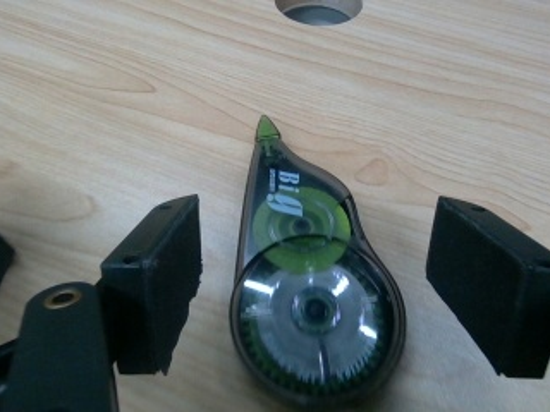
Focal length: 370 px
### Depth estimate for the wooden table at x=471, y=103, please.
16.7 cm

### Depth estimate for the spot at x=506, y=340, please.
7.1 cm

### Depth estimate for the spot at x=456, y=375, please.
10.8 cm

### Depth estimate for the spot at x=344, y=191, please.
12.5 cm

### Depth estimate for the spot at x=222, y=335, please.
11.4 cm

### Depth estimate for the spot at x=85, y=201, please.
13.9 cm

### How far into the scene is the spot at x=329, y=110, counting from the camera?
16.5 cm

